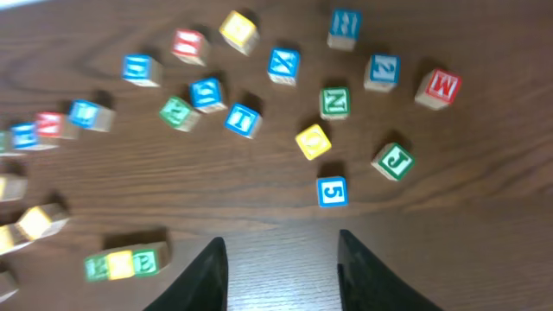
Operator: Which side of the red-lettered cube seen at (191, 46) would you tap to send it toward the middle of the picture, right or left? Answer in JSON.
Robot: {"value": "left"}
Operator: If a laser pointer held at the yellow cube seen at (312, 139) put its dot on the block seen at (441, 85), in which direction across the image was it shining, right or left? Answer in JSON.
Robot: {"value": "right"}
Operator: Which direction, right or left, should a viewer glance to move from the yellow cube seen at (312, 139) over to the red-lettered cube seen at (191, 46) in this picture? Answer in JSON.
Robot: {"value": "left"}
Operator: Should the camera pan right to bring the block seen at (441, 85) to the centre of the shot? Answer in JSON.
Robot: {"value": "yes"}
